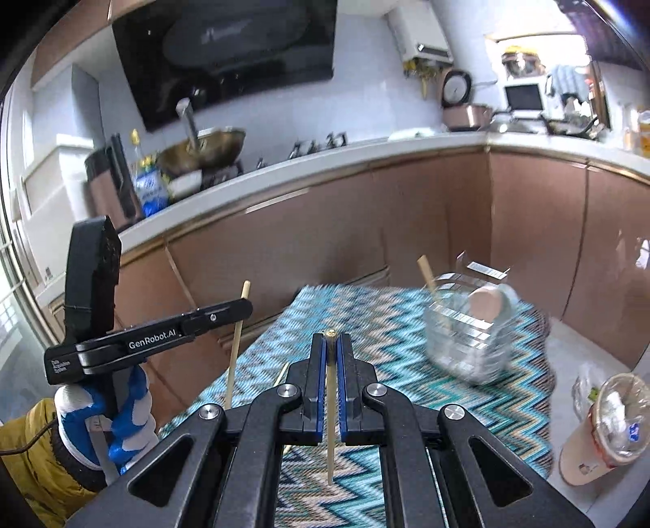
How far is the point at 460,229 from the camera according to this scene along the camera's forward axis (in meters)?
0.866

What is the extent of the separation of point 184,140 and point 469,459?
79.5cm

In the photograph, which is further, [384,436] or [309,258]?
[309,258]

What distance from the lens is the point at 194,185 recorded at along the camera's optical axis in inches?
23.44

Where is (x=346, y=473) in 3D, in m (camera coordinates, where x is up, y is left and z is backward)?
(-0.255, -0.021, -0.251)

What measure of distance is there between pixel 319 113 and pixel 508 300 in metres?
1.159

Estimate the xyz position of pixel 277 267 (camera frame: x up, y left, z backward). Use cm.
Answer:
(2.6, 13.9, -64.8)

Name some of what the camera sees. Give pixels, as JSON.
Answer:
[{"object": "clear holder", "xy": [467, 337]}]

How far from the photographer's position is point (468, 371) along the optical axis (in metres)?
0.311

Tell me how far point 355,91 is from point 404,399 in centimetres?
139.0

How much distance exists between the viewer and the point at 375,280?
2.577ft

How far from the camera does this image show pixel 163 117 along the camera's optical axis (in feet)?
2.375

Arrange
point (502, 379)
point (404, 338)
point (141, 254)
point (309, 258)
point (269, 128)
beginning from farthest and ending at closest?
point (269, 128) > point (309, 258) > point (141, 254) > point (404, 338) > point (502, 379)

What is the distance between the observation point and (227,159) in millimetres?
703

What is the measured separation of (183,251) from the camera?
532mm

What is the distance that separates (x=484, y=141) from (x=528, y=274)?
22.94 inches

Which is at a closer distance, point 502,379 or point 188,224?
point 502,379

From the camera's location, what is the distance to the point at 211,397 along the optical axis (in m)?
0.417
